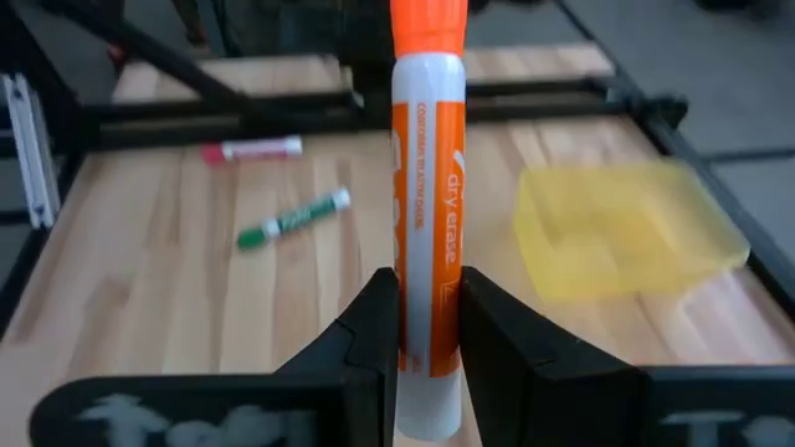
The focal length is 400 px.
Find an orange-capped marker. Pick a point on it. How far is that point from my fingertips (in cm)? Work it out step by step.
Where the fingertips would meet: at (434, 289), depth ≈ 10.9 cm
Orange-capped marker: at (427, 186), depth ≈ 9.3 cm
Ahead = object depth - fingertip depth = 9.3 - 10.9 = -1.6 cm
Right of the fingertips ≈ -0.3 cm
Down from the fingertips ≈ -2.6 cm
Straight-line distance = √(ahead² + right² + down²) = √((-1.6)² + (-0.3)² + (-2.6)²) = 3.1 cm
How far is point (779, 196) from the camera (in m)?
1.655
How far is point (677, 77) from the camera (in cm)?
219.0
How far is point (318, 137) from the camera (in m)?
0.528
